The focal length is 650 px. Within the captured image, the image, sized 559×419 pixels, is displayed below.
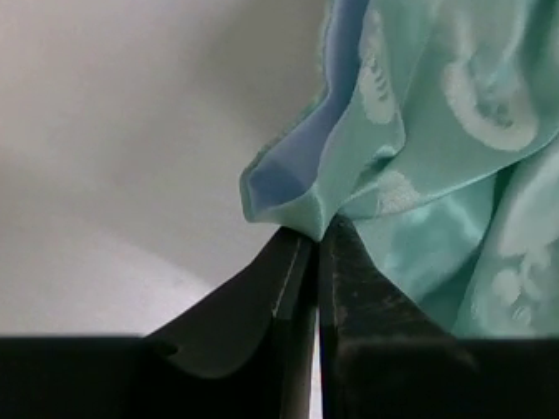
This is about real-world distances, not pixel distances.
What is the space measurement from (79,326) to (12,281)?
26 millimetres

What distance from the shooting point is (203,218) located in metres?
0.227

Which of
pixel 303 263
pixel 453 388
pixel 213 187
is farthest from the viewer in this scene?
pixel 213 187

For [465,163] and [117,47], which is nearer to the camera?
[465,163]

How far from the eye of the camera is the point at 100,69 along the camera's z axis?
210 mm

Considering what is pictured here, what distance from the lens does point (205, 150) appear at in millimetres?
221

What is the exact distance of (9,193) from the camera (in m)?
0.214

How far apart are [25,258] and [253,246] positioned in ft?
0.242

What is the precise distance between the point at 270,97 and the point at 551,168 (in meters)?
0.095

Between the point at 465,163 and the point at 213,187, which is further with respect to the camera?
the point at 213,187

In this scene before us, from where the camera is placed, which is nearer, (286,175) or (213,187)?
(286,175)

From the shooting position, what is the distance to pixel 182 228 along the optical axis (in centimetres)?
22.7

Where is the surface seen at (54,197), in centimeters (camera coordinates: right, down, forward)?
(-7.2, -0.4, 21.7)

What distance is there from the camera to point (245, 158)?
0.737ft

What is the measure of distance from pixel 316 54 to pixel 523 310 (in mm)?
110

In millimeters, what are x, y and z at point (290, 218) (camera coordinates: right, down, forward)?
(2, 2, 135)

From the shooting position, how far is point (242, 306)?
9.2cm

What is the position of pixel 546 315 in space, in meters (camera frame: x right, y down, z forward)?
(0.088, 0.035, 0.210)

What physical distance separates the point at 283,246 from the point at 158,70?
114mm

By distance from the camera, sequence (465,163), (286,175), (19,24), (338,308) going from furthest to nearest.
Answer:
1. (19,24)
2. (465,163)
3. (286,175)
4. (338,308)

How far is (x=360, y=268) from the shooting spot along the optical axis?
10.6 cm

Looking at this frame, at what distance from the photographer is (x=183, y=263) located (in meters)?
0.230

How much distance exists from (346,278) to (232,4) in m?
0.138
